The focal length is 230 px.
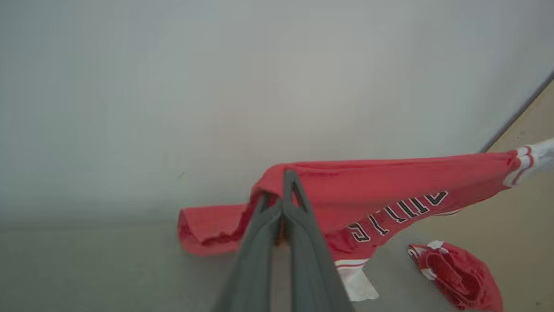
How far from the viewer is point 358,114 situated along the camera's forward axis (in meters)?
0.464

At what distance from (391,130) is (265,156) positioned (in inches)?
12.39

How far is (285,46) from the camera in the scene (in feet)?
1.106

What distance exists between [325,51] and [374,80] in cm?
14.0

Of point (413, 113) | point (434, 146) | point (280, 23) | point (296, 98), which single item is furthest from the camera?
point (434, 146)

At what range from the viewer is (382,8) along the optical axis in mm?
375

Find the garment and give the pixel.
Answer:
[392,179]

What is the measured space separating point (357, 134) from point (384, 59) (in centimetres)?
15.2

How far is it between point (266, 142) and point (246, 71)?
122 mm

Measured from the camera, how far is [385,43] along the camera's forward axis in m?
0.407

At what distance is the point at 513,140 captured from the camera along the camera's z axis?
778mm

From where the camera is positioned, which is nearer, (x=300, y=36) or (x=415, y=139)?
(x=300, y=36)

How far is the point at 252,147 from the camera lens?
0.416 metres

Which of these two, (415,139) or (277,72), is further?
(415,139)

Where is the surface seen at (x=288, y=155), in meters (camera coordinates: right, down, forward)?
(0.023, -0.001, 0.433)

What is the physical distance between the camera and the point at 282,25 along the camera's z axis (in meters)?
0.331

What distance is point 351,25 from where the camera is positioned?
1.174 ft

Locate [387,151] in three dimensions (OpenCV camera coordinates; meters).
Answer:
(0.278, -0.012, 0.566)
